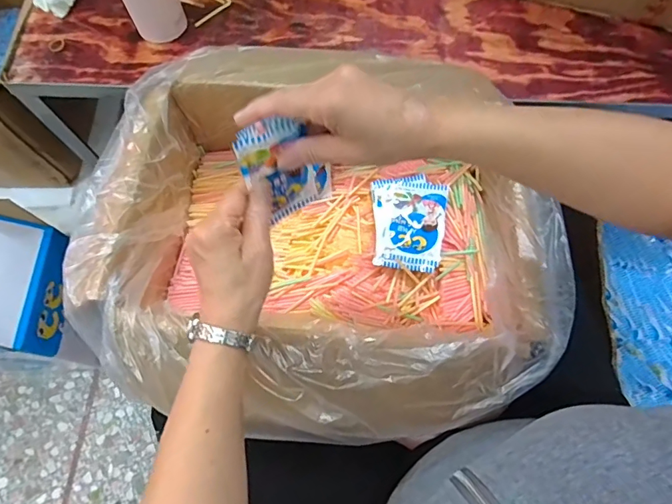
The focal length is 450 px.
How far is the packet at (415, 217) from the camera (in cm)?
54.0
